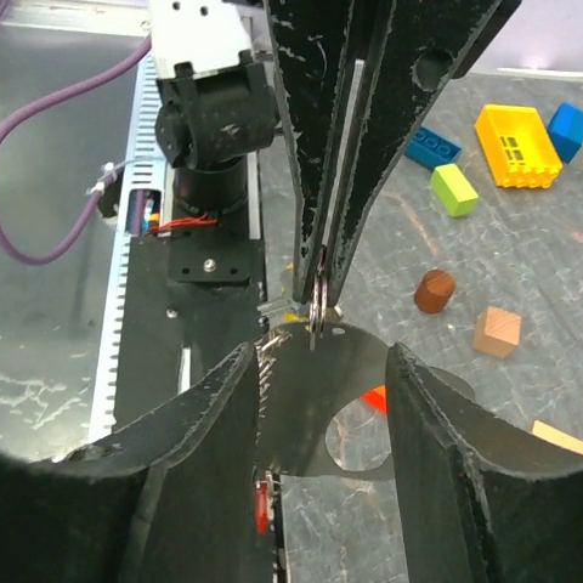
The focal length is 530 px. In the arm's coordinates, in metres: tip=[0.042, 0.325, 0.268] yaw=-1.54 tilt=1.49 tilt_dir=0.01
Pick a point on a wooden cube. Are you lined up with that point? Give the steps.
Wooden cube: pixel (496, 333)
Spot straight below the gripper: (319, 360)
Error right in the picture ≈ 0.180 m
Error up in the picture ≈ 0.148 m
Picture right, in the arm's axes = (cos(yaw), sin(yaw)) = (cos(-1.54), sin(-1.54)) = (0.031, -1.000)
Picture up, in the arm's axes = (-sin(yaw), cos(yaw)) = (1.000, 0.031)
Move = error right × picture right + error up × picture up = 0.180 × (0.031, -1.000) + 0.148 × (1.000, 0.031) = (0.154, -0.175) m
Goal = tip + move = (0.042, 0.325) + (0.154, -0.175) = (0.196, 0.150) m
Length of the move = √(0.154² + (-0.175)²) = 0.233 m
Lined up (within 0.02 m)? 0.233 ≥ 0.02, so no
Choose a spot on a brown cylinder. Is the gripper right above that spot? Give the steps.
Brown cylinder: pixel (435, 288)
Spot straight below the gripper: (319, 360)
Error right in the picture ≈ 0.131 m
Error up in the picture ≈ 0.186 m
Picture right, in the arm's axes = (cos(yaw), sin(yaw)) = (cos(-1.54), sin(-1.54)) = (0.031, -1.000)
Picture up, in the arm's axes = (-sin(yaw), cos(yaw)) = (1.000, 0.031)
Move = error right × picture right + error up × picture up = 0.131 × (0.031, -1.000) + 0.186 × (1.000, 0.031) = (0.190, -0.125) m
Goal = tip + move = (0.042, 0.325) + (0.190, -0.125) = (0.232, 0.200) m
Length of the move = √(0.190² + (-0.125)²) = 0.227 m
Lined up (within 0.02 m)? 0.227 ≥ 0.02, so no
